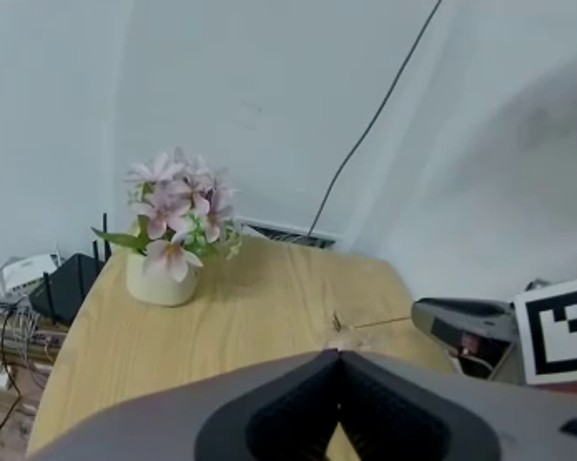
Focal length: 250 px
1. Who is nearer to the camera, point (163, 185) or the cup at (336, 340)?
point (163, 185)
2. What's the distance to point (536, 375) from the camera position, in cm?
10.6 cm
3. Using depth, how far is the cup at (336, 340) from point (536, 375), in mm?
303 mm
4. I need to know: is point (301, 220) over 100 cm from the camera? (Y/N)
N
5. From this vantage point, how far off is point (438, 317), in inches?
8.0 in
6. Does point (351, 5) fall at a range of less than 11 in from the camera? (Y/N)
N
